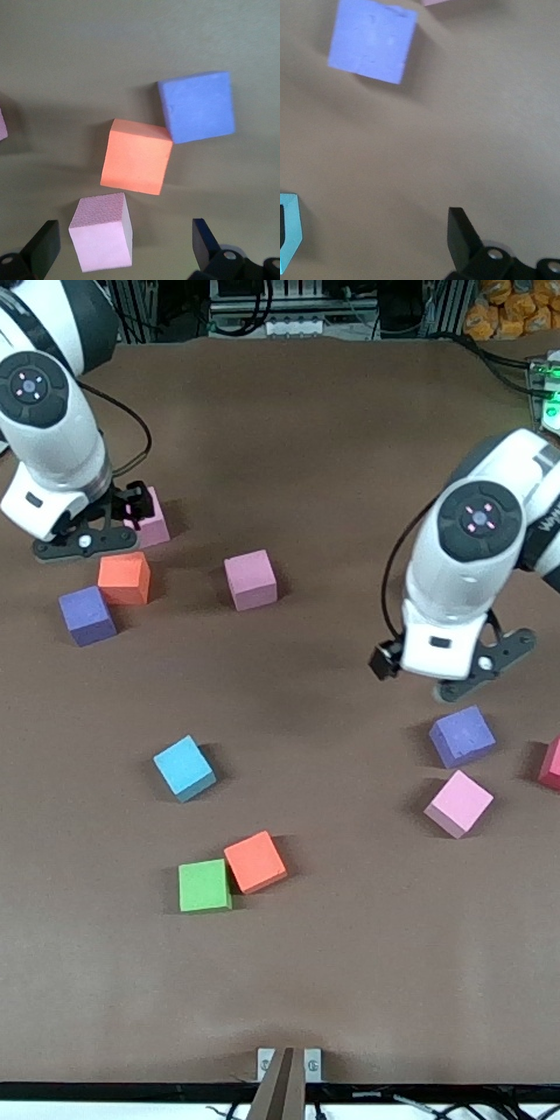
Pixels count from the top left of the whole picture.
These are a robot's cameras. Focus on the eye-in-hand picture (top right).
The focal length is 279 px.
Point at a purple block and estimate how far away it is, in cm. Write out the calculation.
Pixel: (373, 38)
Endpoints: (334, 29), (409, 48)
Size in pixels = √((409 − 334)² + (48 − 29)²) = 77 px
Real size ≈ 6.3 cm
Distance = focal length × real size / size in pixels = 279 × 6.3 / 77 = 22.8 cm
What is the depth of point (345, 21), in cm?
22.3
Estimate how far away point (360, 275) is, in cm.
34.3
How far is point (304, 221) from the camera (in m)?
0.334
